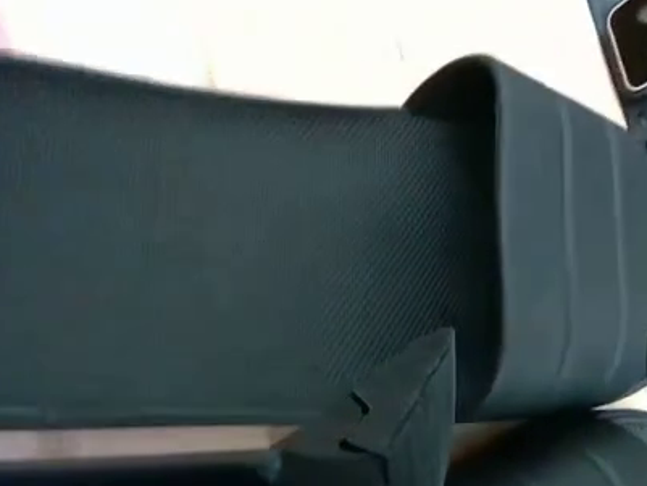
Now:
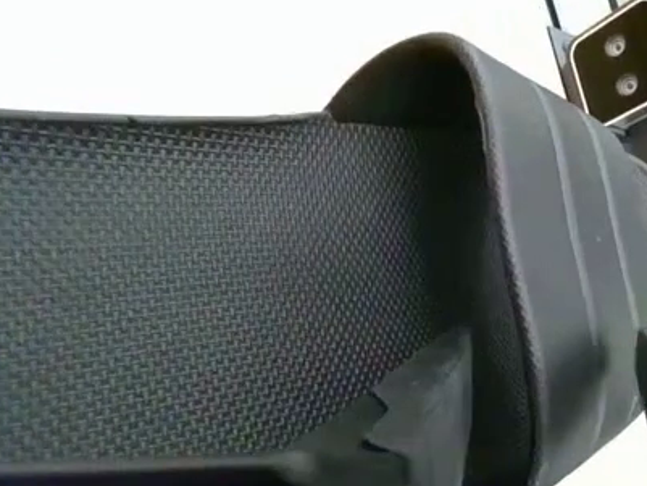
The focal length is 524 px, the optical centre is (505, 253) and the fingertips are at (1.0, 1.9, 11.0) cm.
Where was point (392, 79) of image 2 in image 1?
[452, 87]
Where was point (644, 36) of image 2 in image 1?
out of view
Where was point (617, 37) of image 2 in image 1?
out of view
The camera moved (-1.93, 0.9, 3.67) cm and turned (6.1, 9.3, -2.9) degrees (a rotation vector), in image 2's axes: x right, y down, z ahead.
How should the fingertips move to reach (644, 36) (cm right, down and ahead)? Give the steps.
In image 1: out of view, so can't triangulate
Depth: about 23.6 cm
Right of the camera = (x - centre x) * depth / focal length = (644 - 505) * 23.6 / 524 = 6.3 cm
Down from the camera = (y - centre y) * depth / focal length = (36 - 253) * 23.6 / 524 = -9.8 cm
Offset = (right, down, depth) - fingertips = (6.3, -9.8, 23.6) - (1.0, 1.9, 11.0) = (5.3, -11.7, 12.6) cm
Between the fingers? no
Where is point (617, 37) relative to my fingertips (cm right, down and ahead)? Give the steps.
In image 1: out of view, so can't triangulate
Depth: about 24.5 cm
Right of the camera = (x - centre x) * depth / focal length = (617 - 505) * 24.5 / 524 = 5.2 cm
Down from the camera = (y - centre y) * depth / focal length = (37 - 253) * 24.5 / 524 = -10.1 cm
Offset = (right, down, depth) - fingertips = (5.2, -10.1, 24.5) - (1.0, 1.9, 11.0) = (4.2, -12.0, 13.5) cm
Between the fingers? no
